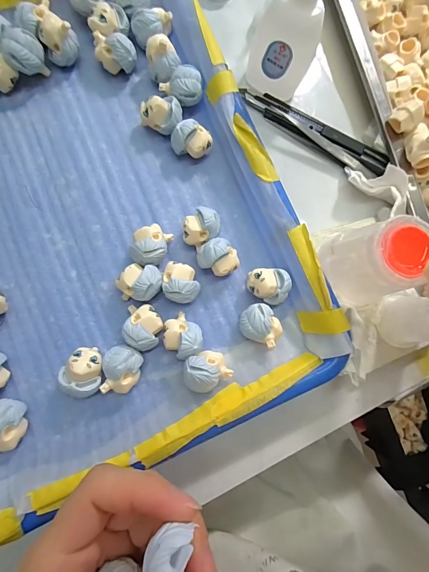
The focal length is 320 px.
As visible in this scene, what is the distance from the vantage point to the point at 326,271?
0.222m

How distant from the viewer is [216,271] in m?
0.213

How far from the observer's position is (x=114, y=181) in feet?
0.742

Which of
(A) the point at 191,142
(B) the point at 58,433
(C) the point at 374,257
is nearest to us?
(C) the point at 374,257

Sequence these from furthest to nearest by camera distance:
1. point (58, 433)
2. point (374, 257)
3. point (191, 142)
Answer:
point (191, 142), point (58, 433), point (374, 257)

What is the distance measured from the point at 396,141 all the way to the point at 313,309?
0.492ft

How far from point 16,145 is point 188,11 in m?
0.150

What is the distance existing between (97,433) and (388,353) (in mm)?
202

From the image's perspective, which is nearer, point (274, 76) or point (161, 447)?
point (161, 447)

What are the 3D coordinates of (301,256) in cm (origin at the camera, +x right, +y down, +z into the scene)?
(5.6, -1.9, 21.0)

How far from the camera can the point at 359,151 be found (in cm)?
24.9

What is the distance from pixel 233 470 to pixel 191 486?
29 mm

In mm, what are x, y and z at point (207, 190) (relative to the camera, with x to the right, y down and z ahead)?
(-5, -69, 236)

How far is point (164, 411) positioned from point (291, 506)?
167 millimetres

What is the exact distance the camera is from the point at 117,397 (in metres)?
0.209

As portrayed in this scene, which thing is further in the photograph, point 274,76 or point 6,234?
point 274,76

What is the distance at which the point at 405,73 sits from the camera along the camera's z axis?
255 mm

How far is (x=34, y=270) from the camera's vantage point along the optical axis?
0.210m

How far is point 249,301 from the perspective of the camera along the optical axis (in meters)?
0.228

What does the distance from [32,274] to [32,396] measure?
0.077m

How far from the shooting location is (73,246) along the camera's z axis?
8.50 inches

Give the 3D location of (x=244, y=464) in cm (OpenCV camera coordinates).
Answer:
(2.0, 11.8, 21.4)
